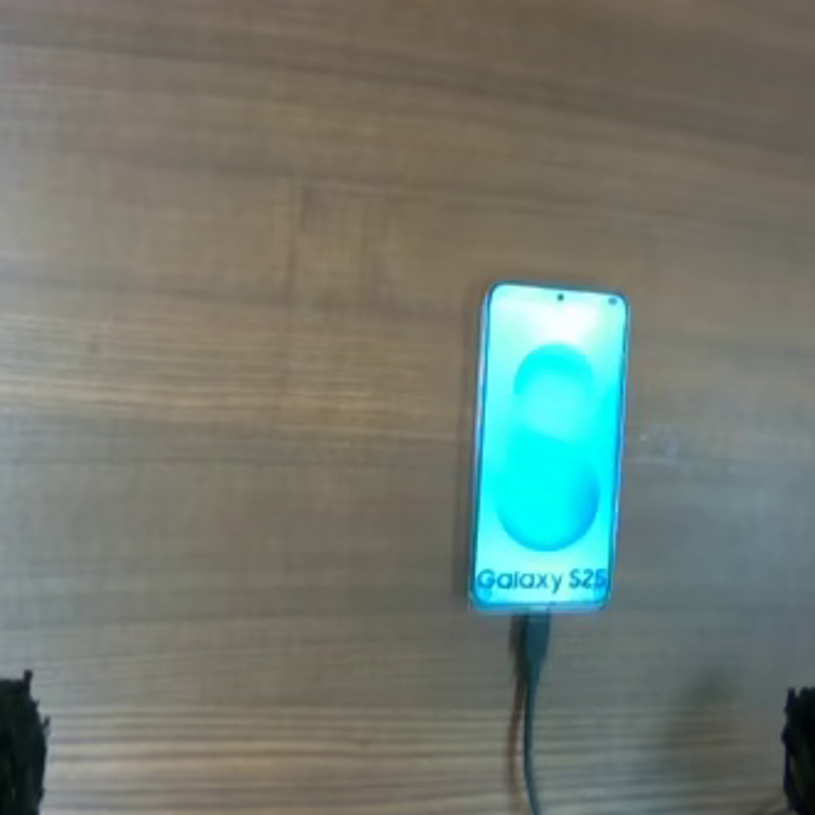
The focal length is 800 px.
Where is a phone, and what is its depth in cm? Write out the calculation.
Position in the image: (557, 331)
Endpoints: (538, 610), (558, 288)
Size in the image = sqrt((558 - 538)^2 + (610 - 288)^2) = 323 px
True size: about 14.7 cm
Distance = focal length * true size / size in the image = 800 * 14.7 / 323 = 36.4 cm
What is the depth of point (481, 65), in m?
0.354
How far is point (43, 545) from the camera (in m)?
0.315
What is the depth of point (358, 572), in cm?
35.1
